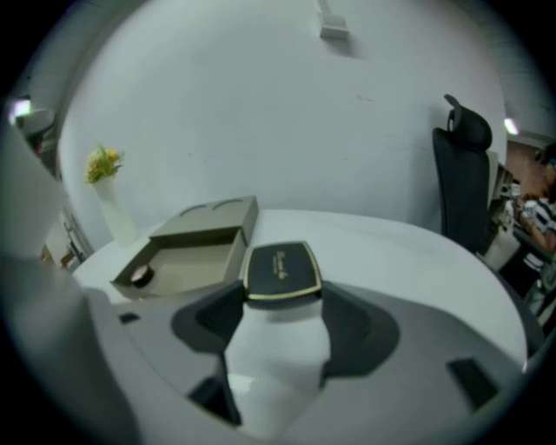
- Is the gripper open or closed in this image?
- The gripper is partly open, with its fingers on either side of a dark object with a gold-coloured edge.
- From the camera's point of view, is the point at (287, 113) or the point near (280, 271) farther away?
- the point at (287, 113)
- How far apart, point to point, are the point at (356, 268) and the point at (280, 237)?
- about 6.0 inches
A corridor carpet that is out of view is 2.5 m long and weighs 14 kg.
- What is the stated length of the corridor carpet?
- 2.5 m
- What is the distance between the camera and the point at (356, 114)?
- about 11.8 inches
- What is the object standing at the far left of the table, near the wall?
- A white vase with yellow flowers
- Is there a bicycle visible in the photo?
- No
